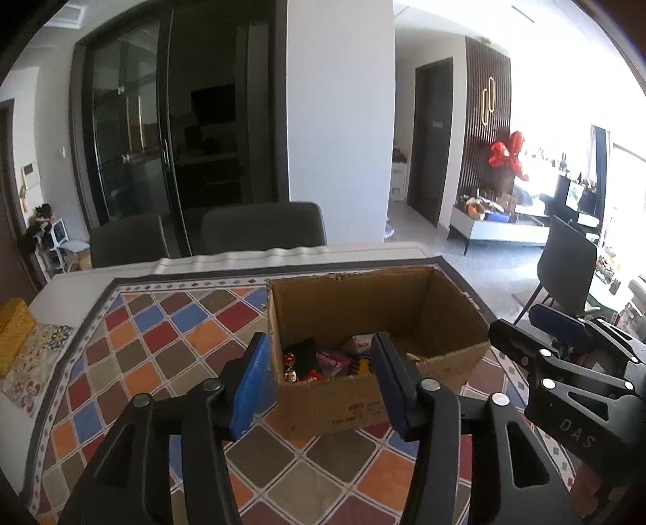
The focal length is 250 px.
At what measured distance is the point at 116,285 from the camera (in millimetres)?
538

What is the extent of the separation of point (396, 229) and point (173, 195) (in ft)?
7.219

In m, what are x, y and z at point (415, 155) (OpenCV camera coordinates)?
(1.343, -1.678, 3.034)

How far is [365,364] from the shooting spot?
1.161 ft

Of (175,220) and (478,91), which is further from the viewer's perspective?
(478,91)

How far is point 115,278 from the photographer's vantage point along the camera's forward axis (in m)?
0.568

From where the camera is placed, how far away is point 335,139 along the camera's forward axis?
47.34 inches

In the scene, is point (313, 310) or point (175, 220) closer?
point (313, 310)

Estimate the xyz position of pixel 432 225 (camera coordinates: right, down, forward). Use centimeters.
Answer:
(136.9, -59.8, 276.3)

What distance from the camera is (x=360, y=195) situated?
1403mm

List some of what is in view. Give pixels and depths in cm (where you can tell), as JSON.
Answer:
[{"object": "chequered tablecloth", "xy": [170, 335], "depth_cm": 40.8}, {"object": "yellow box", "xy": [14, 331]}, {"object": "patterned cloth", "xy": [36, 360]}, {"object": "open cardboard box", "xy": [444, 319], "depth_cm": 31.3}]

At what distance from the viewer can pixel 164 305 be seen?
479 millimetres

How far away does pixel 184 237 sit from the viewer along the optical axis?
1.480 meters

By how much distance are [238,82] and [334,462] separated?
1749mm

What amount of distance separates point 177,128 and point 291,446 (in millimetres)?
2699

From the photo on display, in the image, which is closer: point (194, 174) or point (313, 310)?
point (313, 310)

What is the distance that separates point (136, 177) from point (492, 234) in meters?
3.061

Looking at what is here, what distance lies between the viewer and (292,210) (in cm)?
70.1
